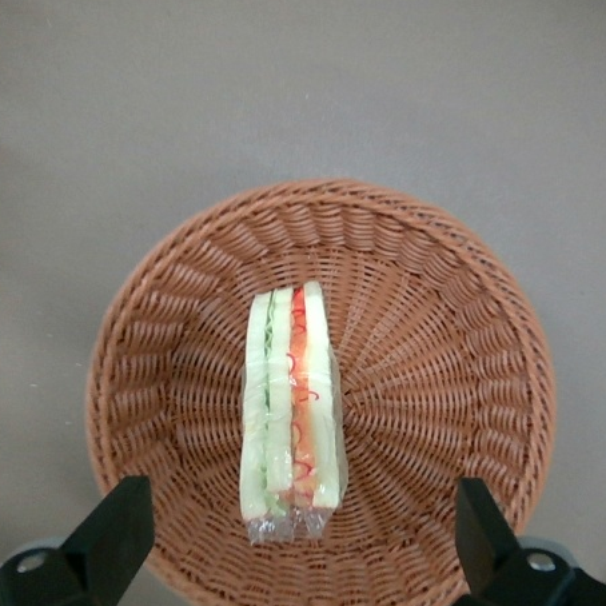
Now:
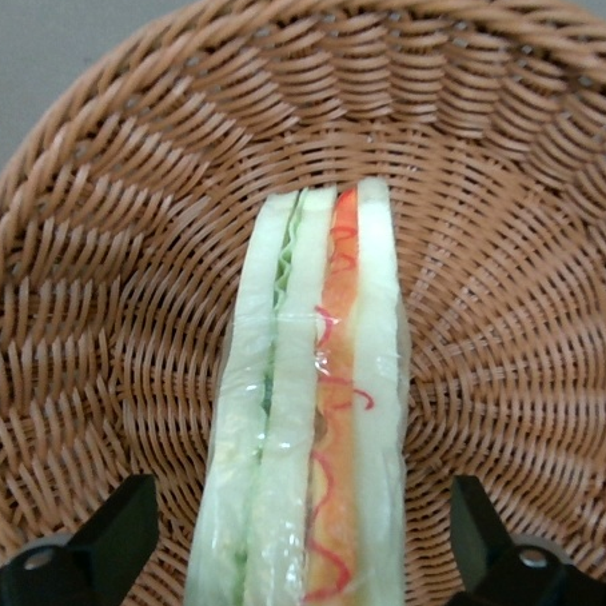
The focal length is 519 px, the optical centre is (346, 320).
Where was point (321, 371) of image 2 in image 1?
[292, 384]
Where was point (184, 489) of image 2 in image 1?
[219, 476]
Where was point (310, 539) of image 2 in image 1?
[294, 459]
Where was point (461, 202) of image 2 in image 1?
[363, 287]
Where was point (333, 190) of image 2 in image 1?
[291, 288]
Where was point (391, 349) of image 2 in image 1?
[326, 370]
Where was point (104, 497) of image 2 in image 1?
[171, 484]
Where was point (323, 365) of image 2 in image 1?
[293, 381]
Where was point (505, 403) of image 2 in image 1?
[403, 398]
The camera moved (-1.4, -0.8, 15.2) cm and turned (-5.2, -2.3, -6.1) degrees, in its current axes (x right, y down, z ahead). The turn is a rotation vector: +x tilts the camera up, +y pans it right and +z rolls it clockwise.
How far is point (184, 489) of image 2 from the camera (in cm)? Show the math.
Match in image 1: (219, 476)
Lens distortion: small
Corrected for the turn = (219, 476) rotated by (5.2, 2.3, 6.1) degrees = (230, 412)
Shift in y = 412 − 489 = -77 px
Pixels from centre = 412 − 320 = 92 px
Depth = (focal length × move down − pixels from centre × move ahead) / shift = (519 × (-0.8) − 92 × 15.2) / (-77) = (-415.2 − 1398.4) / (-77) = -1813.6 / (-77) = 23.6 cm
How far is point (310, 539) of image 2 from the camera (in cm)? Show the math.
Match in image 1: (294, 459)
Lens distortion: small
Corrected for the turn = (294, 459) rotated by (5.2, 2.3, 6.1) degrees = (304, 404)
Shift in y = 404 − 539 = -135 px
Pixels from centre = 404 − 320 = 84 px
Depth = (focal length × move down − pixels from centre × move ahead) / shift = (519 × (-0.8) − 84 × 15.2) / (-135) = (-415.2 − 1276.8) / (-135) = -1692 / (-135) = 12.5 cm
